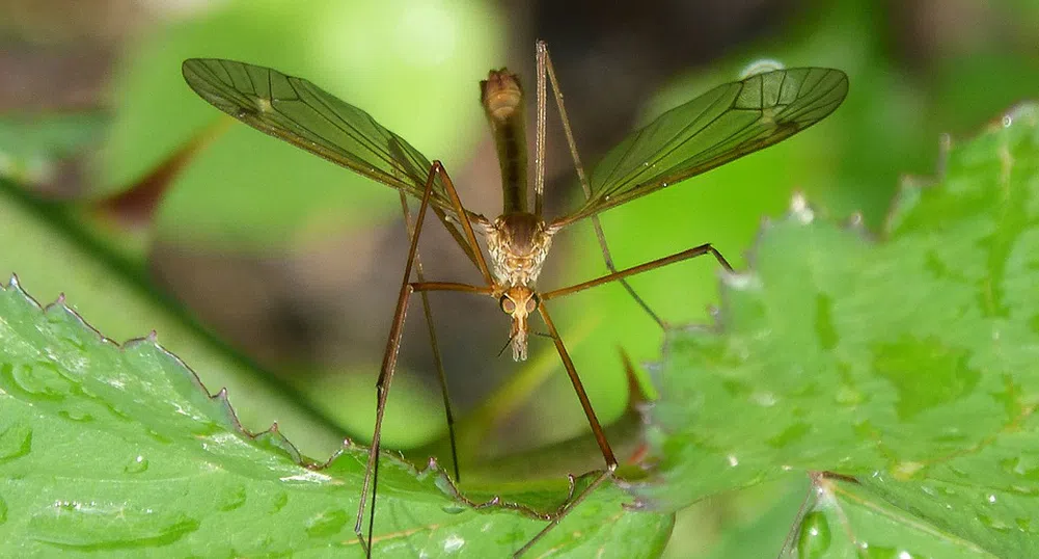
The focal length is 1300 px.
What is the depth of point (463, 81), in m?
0.08
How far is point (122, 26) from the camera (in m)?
0.09
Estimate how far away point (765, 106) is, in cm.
7.0
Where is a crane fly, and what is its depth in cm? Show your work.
Pixel: (520, 229)
Edge pixels: (192, 88), (842, 99)
Size in pixels = √((842 - 192)² + (99 - 88)²) = 650 px
Real size ≈ 3.5 cm
Distance from the camera = focal length · real size / size in pixels = 1300 · 3.5 / 650 = 7.0 cm
